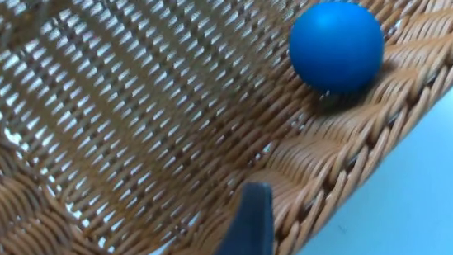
- the ball width estimate: 2 in
- more distant: the basket or the ball: The basket
